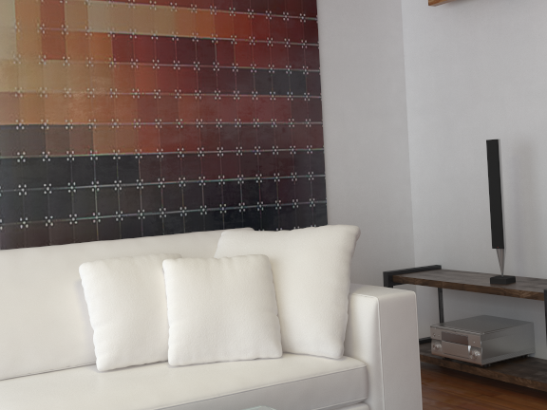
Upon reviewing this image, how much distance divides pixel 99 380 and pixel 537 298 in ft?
6.26

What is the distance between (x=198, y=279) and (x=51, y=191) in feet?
3.81

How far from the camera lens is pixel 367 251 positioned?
15.5 ft

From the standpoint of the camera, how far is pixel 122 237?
13.2ft

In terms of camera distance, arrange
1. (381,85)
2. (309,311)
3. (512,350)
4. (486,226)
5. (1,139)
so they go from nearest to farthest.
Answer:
(309,311), (1,139), (512,350), (486,226), (381,85)

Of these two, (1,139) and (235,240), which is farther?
(1,139)

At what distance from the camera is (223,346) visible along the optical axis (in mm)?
2950

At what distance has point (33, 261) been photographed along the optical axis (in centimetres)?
311

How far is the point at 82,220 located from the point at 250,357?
4.36ft

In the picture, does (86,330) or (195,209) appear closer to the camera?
(86,330)

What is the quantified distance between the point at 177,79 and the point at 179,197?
582 millimetres

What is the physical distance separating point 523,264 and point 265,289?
170 centimetres

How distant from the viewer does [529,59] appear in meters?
4.03

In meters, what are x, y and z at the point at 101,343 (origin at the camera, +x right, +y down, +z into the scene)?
(-0.58, 0.46, 2.94)

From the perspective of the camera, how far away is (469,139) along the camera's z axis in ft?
14.5

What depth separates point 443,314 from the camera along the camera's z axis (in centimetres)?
472

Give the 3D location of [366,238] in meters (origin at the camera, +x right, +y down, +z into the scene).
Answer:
(0.52, 0.19, 4.73)

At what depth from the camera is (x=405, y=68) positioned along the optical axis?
192 inches

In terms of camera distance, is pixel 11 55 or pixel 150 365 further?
pixel 11 55

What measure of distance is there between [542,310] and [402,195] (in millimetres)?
1127

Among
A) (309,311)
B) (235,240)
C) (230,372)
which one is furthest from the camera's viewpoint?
(235,240)

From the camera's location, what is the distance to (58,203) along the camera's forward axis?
3.87 meters

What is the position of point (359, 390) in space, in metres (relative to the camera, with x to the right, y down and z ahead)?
(0.30, 0.64, 2.95)
